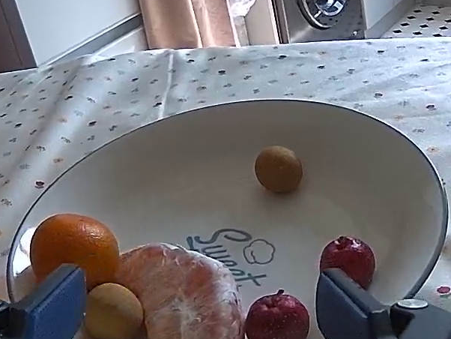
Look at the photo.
<question>How far should the jaws open to grab the tan round fruit? Report lengths in cm. Digits only.</question>
<answer>2.7</answer>
<question>Pick the farther one: the tan round fruit or the peeled orange-pink citrus.</question>
<answer>tan round fruit</answer>
